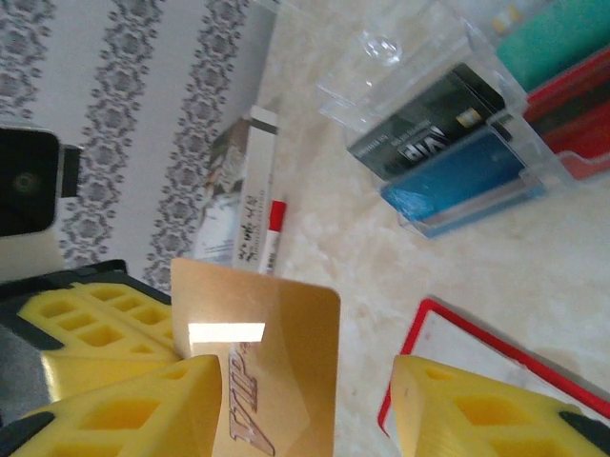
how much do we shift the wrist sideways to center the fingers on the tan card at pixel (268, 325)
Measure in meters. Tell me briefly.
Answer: Best guess: 0.010 metres left.
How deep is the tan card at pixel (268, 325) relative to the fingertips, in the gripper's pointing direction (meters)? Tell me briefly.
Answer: Still 0.008 metres.
